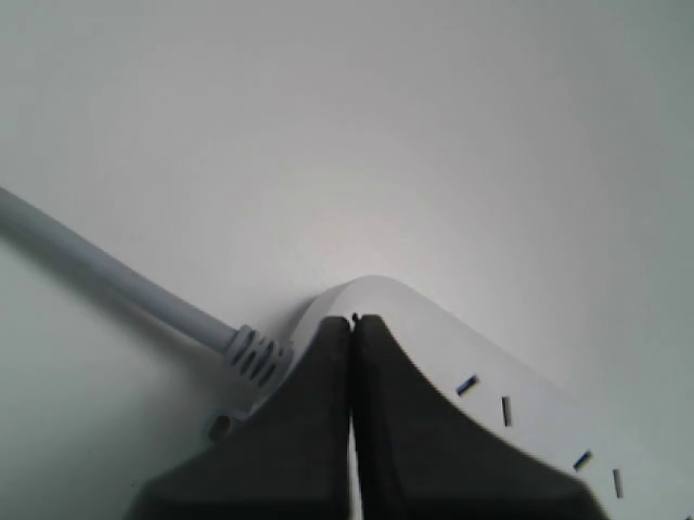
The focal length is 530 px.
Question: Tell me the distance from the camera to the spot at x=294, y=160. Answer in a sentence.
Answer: The z-distance from the camera to the spot at x=294, y=160 is 18 cm.

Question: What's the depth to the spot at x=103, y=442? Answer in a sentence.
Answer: In this image, the depth of the spot at x=103, y=442 is roughly 13 cm.

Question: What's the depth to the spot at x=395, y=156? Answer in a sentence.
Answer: In camera coordinates, the spot at x=395, y=156 has a depth of 19 cm.

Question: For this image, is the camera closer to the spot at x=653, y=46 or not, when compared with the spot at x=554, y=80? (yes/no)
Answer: no

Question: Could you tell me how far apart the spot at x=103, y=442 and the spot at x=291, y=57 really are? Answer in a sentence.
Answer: The vector from the spot at x=103, y=442 to the spot at x=291, y=57 has a length of 13 cm.

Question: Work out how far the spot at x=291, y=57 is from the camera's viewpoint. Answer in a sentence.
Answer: In this image, the depth of the spot at x=291, y=57 is roughly 19 cm.

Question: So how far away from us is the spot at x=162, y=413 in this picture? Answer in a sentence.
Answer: The picture puts the spot at x=162, y=413 at a depth of 14 cm.

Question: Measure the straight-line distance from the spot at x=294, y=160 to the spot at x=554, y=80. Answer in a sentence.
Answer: From the spot at x=294, y=160 to the spot at x=554, y=80 it is 14 cm.

